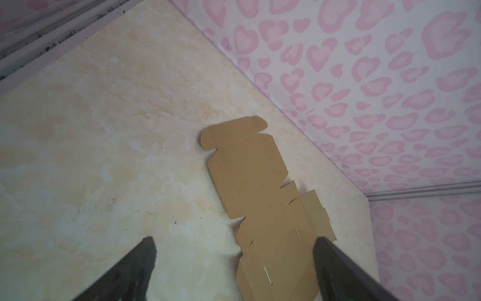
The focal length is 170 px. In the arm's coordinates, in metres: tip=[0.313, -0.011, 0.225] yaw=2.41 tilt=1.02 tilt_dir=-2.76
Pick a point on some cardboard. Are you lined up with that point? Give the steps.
Cardboard: pixel (286, 220)
Where the gripper would land if lowered vertically: (146, 236)
Offset right in the image ≈ 0.333 m
Offset up in the image ≈ 0.027 m
Image right, in the arm's axes = (cos(yaw), sin(yaw)) = (cos(2.41), sin(2.41)) = (-0.744, 0.668)
Image up, in the arm's axes = (-sin(yaw), cos(yaw)) = (-0.668, -0.744)
Move = offset right · image right + offset up · image up = 0.333 · (-0.744, 0.668) + 0.027 · (-0.668, -0.744) = (-0.266, 0.202) m
Goal = tip + move = (0.313, -0.011) + (-0.266, 0.202) = (0.047, 0.191) m
Distance to move = √((-0.266)² + 0.202²) = 0.334 m
Lined up (within 0.02 m)? 0.334 ≥ 0.02, so no
